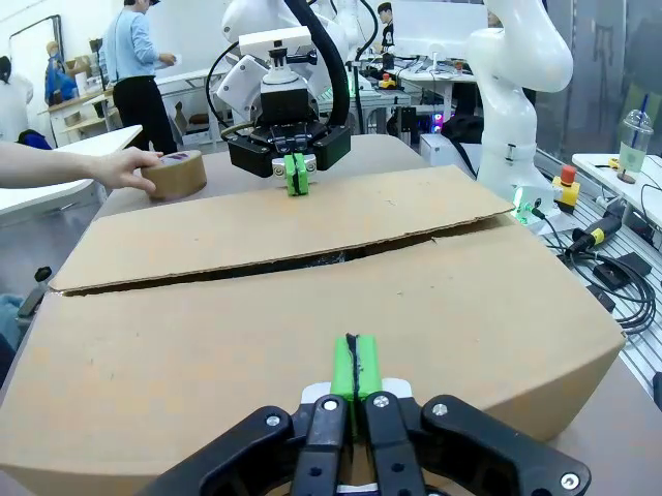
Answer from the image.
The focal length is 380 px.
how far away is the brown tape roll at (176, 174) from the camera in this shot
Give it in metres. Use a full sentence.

The brown tape roll at (176, 174) has a depth from the camera of 0.57 m.

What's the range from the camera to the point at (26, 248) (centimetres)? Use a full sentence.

The camera is separated from the point at (26, 248) by 224 cm.

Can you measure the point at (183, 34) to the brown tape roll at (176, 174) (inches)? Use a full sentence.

The Euclidean distance from the point at (183, 34) to the brown tape roll at (176, 174) measures 139 in.

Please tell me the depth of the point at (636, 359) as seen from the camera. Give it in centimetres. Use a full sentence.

The camera is separated from the point at (636, 359) by 40 cm.

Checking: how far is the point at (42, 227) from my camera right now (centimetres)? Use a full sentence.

The z-distance from the camera to the point at (42, 227) is 253 cm.

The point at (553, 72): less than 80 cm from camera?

Yes.

